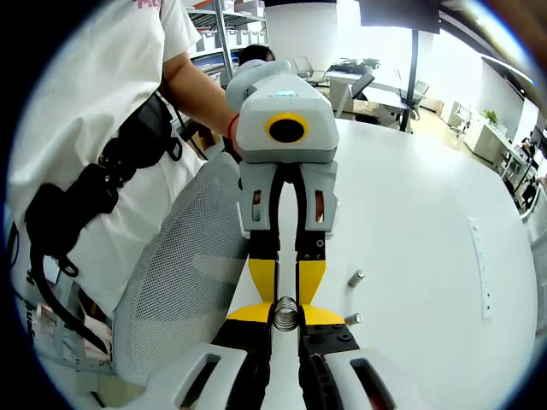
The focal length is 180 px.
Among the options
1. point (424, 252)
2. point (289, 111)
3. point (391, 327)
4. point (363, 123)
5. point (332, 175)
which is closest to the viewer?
point (289, 111)

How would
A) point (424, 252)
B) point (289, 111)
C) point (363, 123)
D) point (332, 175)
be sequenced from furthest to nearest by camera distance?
1. point (363, 123)
2. point (424, 252)
3. point (332, 175)
4. point (289, 111)

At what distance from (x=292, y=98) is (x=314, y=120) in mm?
19

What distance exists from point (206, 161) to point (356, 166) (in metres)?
0.38

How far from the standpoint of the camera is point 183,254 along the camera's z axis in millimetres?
264

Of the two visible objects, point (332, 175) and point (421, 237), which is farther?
point (421, 237)

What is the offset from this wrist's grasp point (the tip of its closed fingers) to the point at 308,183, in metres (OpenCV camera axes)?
(0.019, -0.090, 0.018)

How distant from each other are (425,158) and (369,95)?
0.42 meters

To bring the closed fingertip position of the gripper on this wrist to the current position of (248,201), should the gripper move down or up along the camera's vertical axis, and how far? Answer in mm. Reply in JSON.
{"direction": "up", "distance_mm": 75}

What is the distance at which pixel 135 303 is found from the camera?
0.564ft

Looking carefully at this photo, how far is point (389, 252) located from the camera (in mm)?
306

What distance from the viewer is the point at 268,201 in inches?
5.60

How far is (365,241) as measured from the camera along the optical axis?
327mm

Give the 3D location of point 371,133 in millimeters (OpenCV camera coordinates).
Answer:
(339, -318, 568)

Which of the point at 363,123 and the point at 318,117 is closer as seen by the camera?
the point at 318,117

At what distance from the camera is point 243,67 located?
99 millimetres

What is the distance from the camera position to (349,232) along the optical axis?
342 mm

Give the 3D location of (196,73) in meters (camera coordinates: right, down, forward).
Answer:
(-0.131, -0.224, 0.191)

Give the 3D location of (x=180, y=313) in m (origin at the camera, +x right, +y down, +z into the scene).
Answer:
(-0.162, 0.154, 0.233)

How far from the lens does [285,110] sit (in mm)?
93

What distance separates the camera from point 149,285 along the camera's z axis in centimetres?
20.3

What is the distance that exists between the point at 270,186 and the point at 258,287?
8.0cm

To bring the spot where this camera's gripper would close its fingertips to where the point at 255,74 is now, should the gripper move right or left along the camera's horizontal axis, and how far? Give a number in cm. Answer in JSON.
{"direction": "left", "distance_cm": 2.3}

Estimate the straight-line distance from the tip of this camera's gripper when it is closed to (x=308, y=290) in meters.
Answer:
0.02

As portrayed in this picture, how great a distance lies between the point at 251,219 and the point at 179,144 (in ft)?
0.60

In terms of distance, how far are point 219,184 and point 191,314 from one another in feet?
0.79

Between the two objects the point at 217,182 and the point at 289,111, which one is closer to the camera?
the point at 289,111
